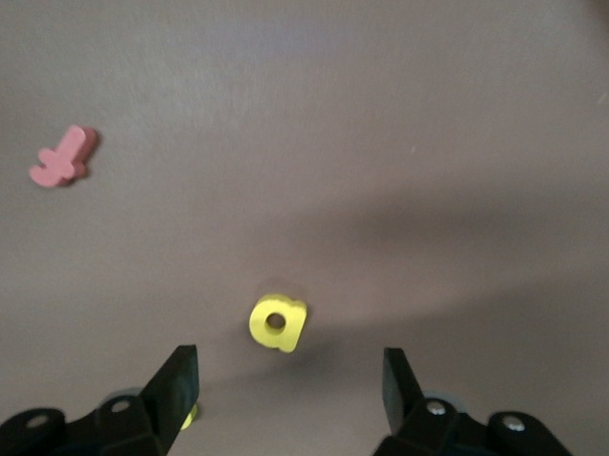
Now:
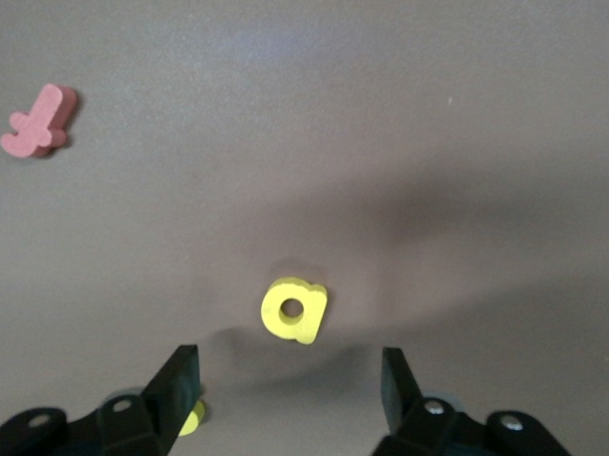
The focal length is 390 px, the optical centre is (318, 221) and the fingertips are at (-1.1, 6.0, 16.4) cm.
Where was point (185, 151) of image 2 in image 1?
[188, 184]
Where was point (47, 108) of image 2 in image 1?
[71, 146]
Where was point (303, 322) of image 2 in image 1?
[285, 333]
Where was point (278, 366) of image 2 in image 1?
[263, 370]
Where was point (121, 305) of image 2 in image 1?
[126, 314]
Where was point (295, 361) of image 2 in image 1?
[278, 366]
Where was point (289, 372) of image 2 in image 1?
[273, 375]
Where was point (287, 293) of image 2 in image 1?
[272, 308]
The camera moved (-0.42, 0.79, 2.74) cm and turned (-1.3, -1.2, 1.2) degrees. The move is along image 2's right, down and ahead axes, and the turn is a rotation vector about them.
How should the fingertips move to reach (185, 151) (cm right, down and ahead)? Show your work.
Same point in image 1: (188, 184)
Lens distortion: small
Without the rotation = (188, 184) rotated by (1.3, 1.2, -1.2) degrees = (196, 178)
Parallax in y = 178 - 151 = 27 px
Pixels from centre = 178 - 221 = -43 px
Depth = (focal length * move down - pixels from centre * move ahead) / parallax = (390 * 0.79 - (-43) * 2.74) / 27 = (308.1 - (-117.82)) / 27 = 425.92 / 27 = 15.8 cm
Right of the camera = (x - centre x) * depth / focal length = (185 - 318) * 15.8 / 390 = -5.4 cm
Down from the camera = (y - centre y) * depth / focal length = (151 - 221) * 15.8 / 390 = -2.8 cm
Offset = (right, down, depth) - fingertips = (-5.4, -2.8, 15.8) - (-1.1, 6.0, 16.4) = (-4.3, -8.8, -0.6) cm
Would the fingertips close on that exact spot? no
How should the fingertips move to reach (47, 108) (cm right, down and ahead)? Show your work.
Same point in image 1: (71, 146)
Lens distortion: small
Without the rotation = (71, 146) rotated by (1.3, 1.2, -1.2) degrees = (80, 143)
Parallax in y = 143 - 108 = 35 px
Pixels from centre = 143 - 221 = -78 px
Depth = (focal length * move down - pixels from centre * move ahead) / parallax = (390 * 0.79 - (-78) * 2.74) / 35 = (308.1 - (-213.72)) / 35 = 521.82 / 35 = 14.9 cm
Right of the camera ~ -10.5 cm
Down from the camera ~ -4.4 cm
Offset = (right, down, depth) - fingertips = (-10.5, -4.4, 14.9) - (-1.1, 6.0, 16.4) = (-9.4, -10.4, -1.5) cm
Would the fingertips close on that exact spot? no
